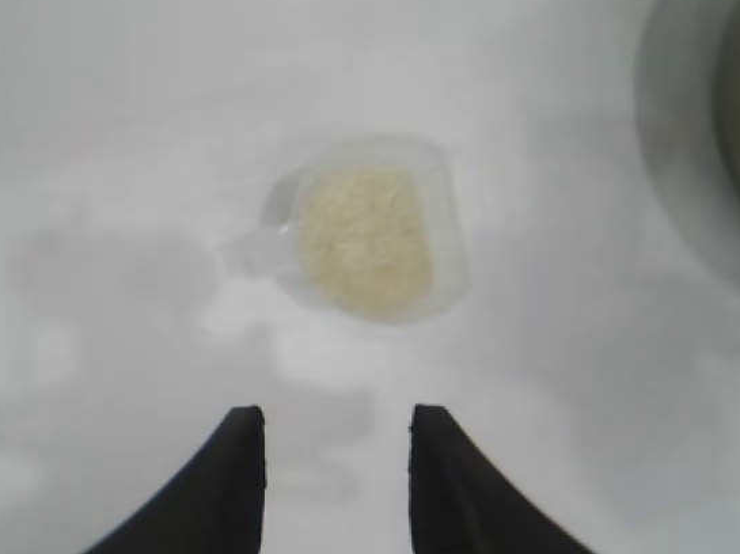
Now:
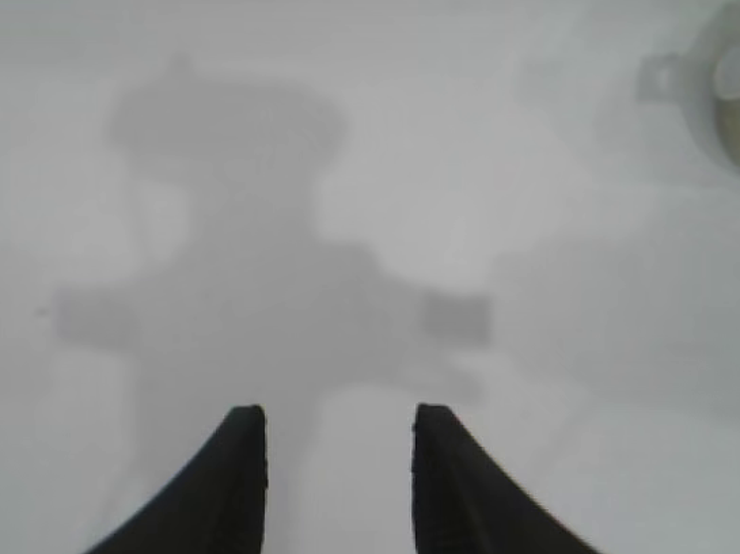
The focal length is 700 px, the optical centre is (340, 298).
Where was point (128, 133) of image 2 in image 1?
out of view
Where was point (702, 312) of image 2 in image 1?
[337, 433]
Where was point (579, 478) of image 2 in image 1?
out of view
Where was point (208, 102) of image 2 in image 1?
out of view
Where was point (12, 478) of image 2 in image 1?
out of view
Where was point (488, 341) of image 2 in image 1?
hidden
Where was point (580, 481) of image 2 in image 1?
out of view
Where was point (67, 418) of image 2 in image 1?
out of view
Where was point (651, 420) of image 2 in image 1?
[325, 539]
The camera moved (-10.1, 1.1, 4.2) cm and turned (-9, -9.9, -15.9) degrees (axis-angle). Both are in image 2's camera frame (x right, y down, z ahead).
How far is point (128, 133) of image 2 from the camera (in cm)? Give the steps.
Match in image 1: out of view, so can't triangulate
Depth by eye ≈ 27.8 cm
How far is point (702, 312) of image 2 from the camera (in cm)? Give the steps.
Match in image 1: (337, 433)
Lens distortion: small
Without the rotation = (337, 433) rotated by (9, 9.9, 15.9) degrees = (435, 334)
Disparity in x = 435 - 702 = -267 px
Pixels from centre = 435 - 340 = 95 px
Depth = (focal length × move right - pixels from centre × move ahead) / disparity = (700 × (-10.1) - 95 × 4.2) / (-267) = (-7070 - 399) / (-267) = -7469 / (-267) = 28.0 cm
